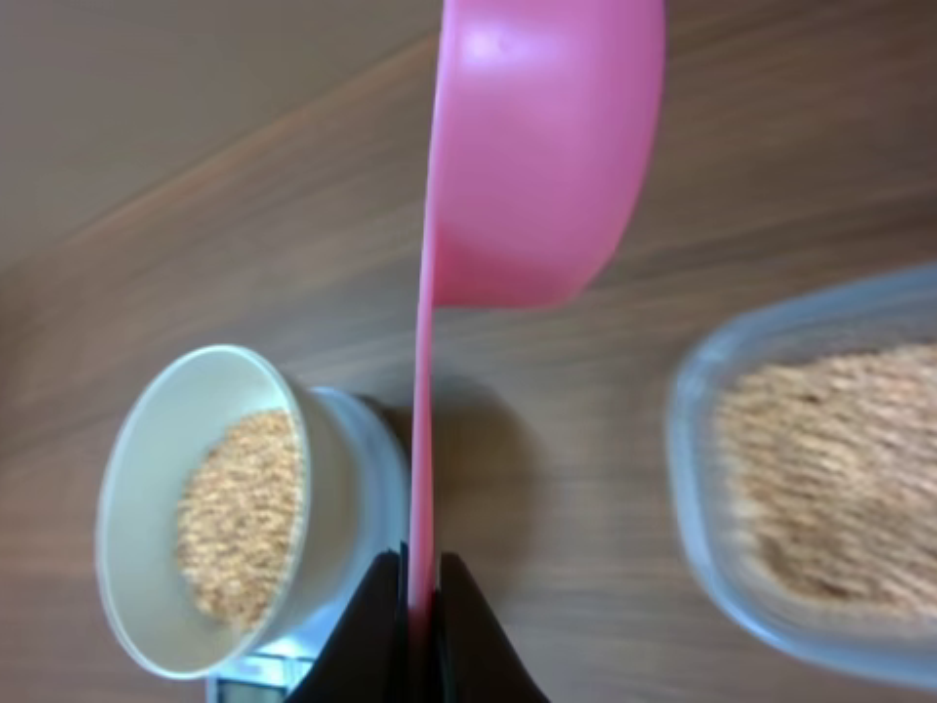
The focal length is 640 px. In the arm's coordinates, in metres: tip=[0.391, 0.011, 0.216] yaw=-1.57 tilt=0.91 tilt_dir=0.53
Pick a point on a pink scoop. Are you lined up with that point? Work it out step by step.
Pink scoop: at (551, 61)
Going straight down, the gripper lands at: (707, 572)
Offset right in the image ≈ 0.029 m (as if seen from straight overhead; perspective puts the point's pixel left of the landing spot)
Offset up in the image ≈ 0.076 m
Image right, in the arm's axes = (cos(yaw), sin(yaw)) = (cos(-1.57), sin(-1.57)) = (0.001, -1.000)
Image up, in the arm's axes = (-sin(yaw), cos(yaw)) = (1.000, 0.001)
Move = offset right × image right + offset up × image up = 0.029 × (0.001, -1.000) + 0.076 × (1.000, 0.001) = (0.076, -0.029) m
Target = tip + move = (0.391, 0.011) + (0.076, -0.029) = (0.467, -0.018) m
Length of the move = √(0.076² + (-0.029)²) = 0.081 m
Lined up (within 0.02 m)? 0.081 ≥ 0.02, so no
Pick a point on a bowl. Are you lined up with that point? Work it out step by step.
Bowl: at (221, 383)
Going straight down, the gripper lands at: (707, 572)
Offset right in the image ≈ -0.244 m
Offset up in the image ≈ 0.103 m
Image right, in the arm's axes = (cos(yaw), sin(yaw)) = (cos(-1.57), sin(-1.57)) = (0.001, -1.000)
Image up, in the arm's axes = (-sin(yaw), cos(yaw)) = (1.000, 0.001)
Move = offset right × image right + offset up × image up = -0.244 × (0.001, -1.000) + 0.103 × (1.000, 0.001) = (0.103, 0.244) m
Target = tip + move = (0.391, 0.011) + (0.103, 0.244) = (0.494, 0.255) m
Length of the move = √(0.103² + 0.244²) = 0.265 m
Lined up (within 0.02 m)? 0.265 ≥ 0.02, so no
